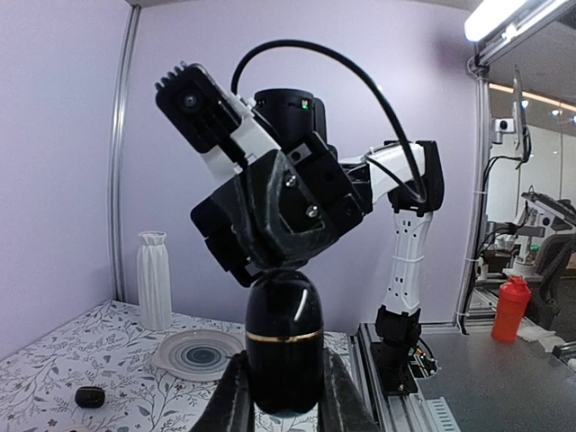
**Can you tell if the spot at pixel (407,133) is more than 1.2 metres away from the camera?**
No.

